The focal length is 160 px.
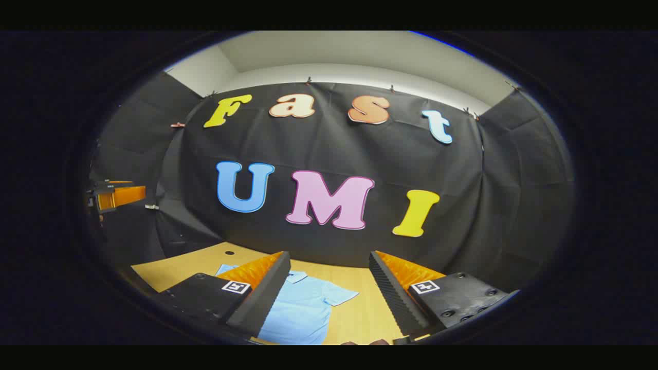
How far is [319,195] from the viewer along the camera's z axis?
0.694m

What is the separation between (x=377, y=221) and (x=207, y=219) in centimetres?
92.4

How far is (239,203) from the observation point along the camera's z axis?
716mm

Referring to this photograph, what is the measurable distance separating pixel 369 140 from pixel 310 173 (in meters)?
0.323

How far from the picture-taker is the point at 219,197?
67.7 cm

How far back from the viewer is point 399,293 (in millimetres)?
68

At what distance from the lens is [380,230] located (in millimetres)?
712

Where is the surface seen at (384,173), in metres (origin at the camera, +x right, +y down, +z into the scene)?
(0.247, -0.119, 0.666)

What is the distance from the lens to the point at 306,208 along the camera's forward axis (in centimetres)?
70.9

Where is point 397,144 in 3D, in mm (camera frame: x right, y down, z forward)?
(318, -279, 635)

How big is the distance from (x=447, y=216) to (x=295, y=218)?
82.6 cm

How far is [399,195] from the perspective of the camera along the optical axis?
2.217 ft

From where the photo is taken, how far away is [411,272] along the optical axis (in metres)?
0.091

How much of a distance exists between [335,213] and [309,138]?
40.4cm
